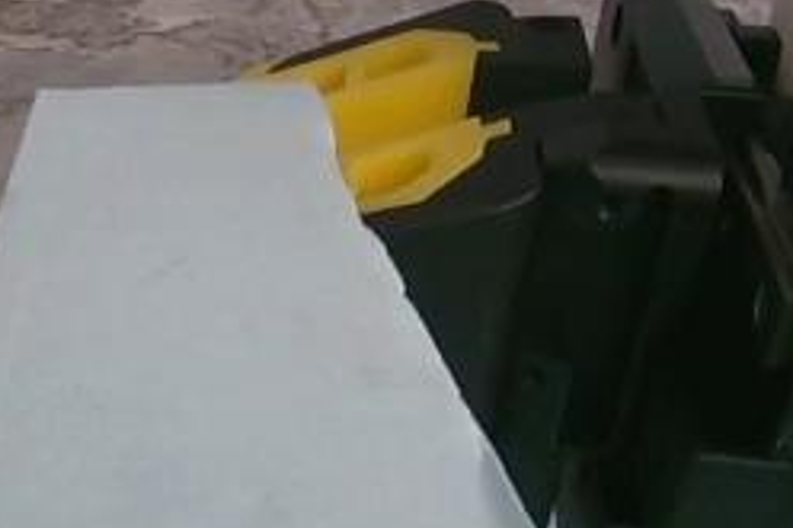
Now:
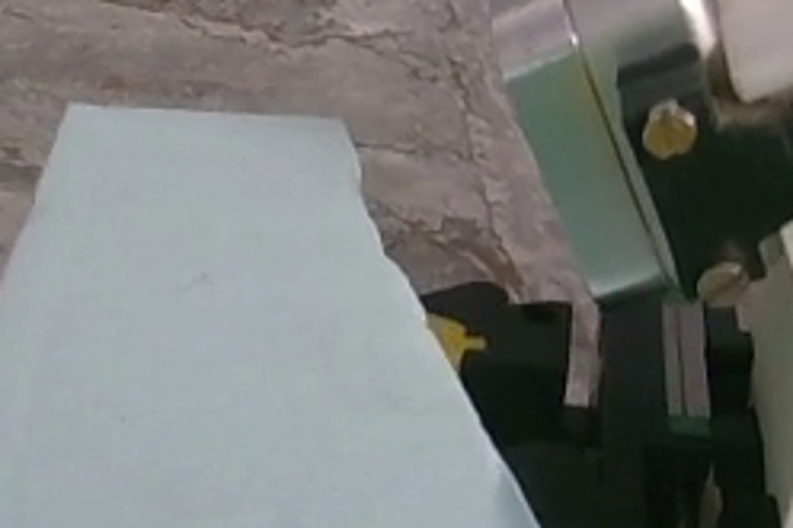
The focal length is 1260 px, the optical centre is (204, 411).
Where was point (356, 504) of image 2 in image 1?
moved
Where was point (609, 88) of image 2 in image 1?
moved
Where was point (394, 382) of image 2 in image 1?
moved
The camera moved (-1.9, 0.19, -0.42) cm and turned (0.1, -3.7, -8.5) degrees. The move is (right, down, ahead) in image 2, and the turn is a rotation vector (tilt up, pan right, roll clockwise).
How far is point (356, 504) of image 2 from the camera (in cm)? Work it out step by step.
Match in image 1: it moved, so can't triangulate
Estimated depth ≈ 8.2 cm
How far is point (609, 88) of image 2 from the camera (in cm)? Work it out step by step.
Match in image 1: it moved, so can't triangulate
Estimated depth ≈ 13.6 cm
